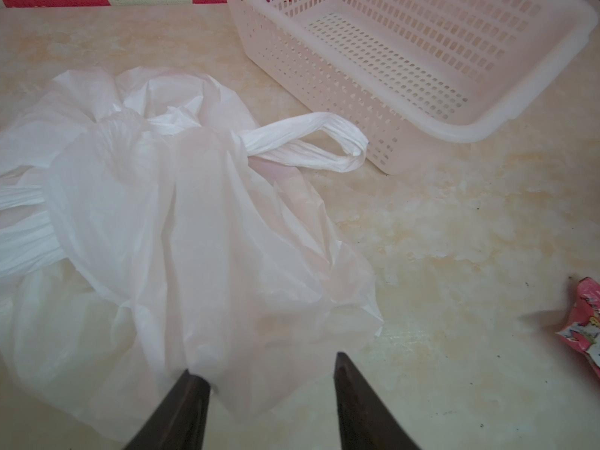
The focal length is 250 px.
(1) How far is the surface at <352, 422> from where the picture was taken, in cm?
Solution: Somewhere near 7.2 cm.
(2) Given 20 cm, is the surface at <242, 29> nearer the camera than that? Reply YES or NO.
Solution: NO.
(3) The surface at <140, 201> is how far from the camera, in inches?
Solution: The camera is 4.0 in from the surface at <140, 201>.
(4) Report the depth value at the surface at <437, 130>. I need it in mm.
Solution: About 194 mm.
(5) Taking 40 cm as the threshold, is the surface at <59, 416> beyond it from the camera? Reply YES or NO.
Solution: NO.
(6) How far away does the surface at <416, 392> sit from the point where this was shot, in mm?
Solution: It's roughly 218 mm from the lens.
